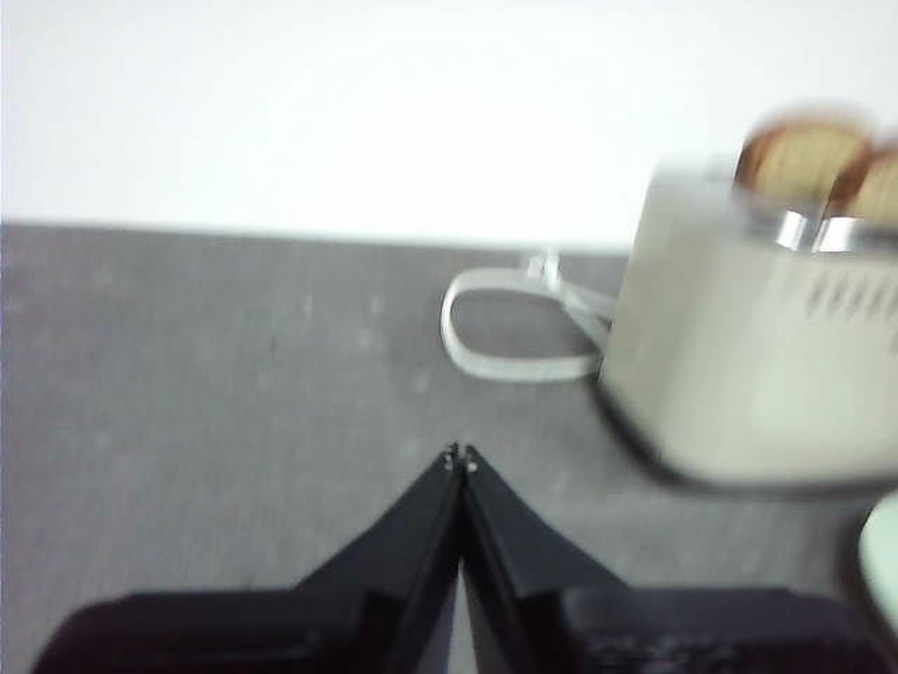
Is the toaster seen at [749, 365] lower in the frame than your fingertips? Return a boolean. false
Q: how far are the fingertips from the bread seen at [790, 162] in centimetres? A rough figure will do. 40 centimeters
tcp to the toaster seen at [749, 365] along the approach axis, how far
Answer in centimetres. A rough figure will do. 23 centimeters
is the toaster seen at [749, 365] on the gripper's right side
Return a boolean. true
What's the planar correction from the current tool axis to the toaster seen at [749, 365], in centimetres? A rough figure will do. right 17 centimeters, down 7 centimeters
